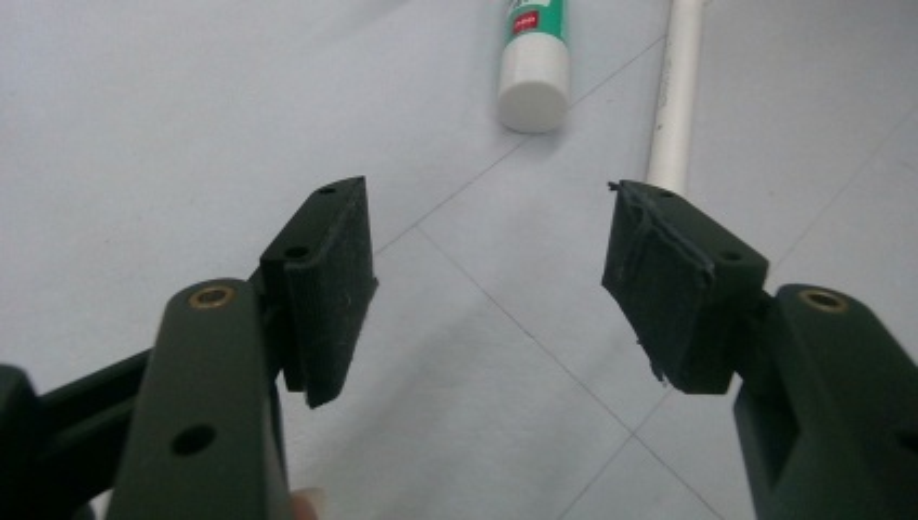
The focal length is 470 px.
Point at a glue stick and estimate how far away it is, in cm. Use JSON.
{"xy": [535, 48], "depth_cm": 16.6}
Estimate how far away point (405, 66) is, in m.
0.200
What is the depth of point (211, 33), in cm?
21.3
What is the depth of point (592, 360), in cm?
13.6
